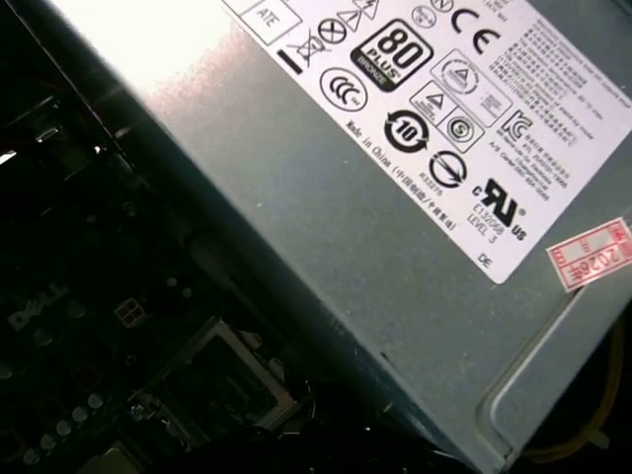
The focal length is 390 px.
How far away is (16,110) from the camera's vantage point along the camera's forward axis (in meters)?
0.15

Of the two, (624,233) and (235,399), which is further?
(235,399)

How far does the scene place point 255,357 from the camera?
0.18m

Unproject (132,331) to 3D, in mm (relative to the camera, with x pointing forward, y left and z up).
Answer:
(179, 83, -41)

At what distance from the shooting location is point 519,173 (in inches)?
2.39

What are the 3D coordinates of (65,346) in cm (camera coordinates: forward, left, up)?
(17.3, 11.1, -4.6)

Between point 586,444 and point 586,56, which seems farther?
point 586,444

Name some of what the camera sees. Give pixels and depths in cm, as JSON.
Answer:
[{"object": "power supply", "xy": [326, 227], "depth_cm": 5.4}]

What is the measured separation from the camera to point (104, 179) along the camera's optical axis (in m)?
0.19

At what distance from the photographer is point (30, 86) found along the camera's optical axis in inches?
5.72

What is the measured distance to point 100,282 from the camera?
0.596 ft

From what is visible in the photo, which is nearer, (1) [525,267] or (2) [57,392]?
(1) [525,267]

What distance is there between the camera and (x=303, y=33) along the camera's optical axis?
0.198 feet

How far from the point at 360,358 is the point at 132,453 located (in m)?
0.15

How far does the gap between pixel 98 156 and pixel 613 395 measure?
0.743ft

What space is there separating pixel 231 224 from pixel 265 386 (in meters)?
0.14

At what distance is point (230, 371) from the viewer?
182 mm

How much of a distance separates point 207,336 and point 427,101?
0.15 m
